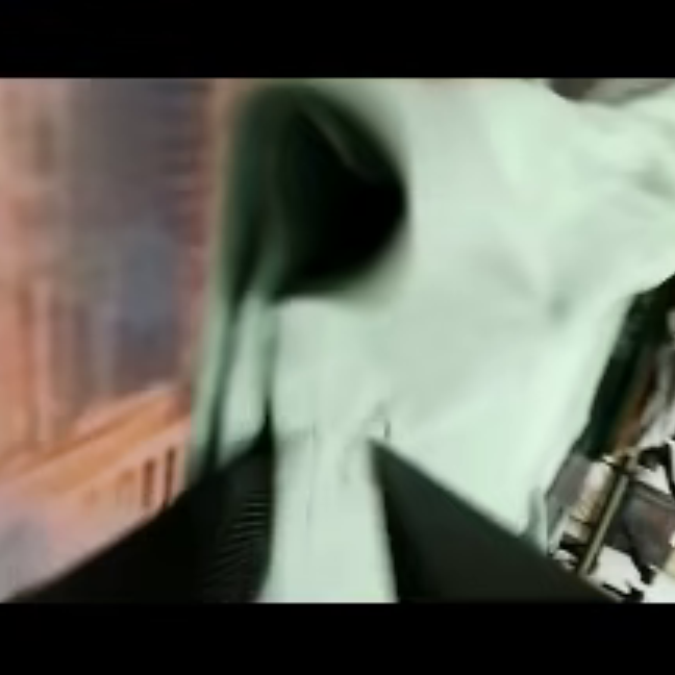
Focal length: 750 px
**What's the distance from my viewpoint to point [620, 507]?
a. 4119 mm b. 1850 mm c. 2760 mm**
c

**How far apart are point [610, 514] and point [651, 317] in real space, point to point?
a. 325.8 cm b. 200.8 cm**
b

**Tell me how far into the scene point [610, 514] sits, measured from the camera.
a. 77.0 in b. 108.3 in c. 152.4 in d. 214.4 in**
b

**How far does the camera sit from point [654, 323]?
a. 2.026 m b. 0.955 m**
b

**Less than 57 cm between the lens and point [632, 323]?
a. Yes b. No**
b

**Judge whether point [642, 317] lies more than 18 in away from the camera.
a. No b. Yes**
b

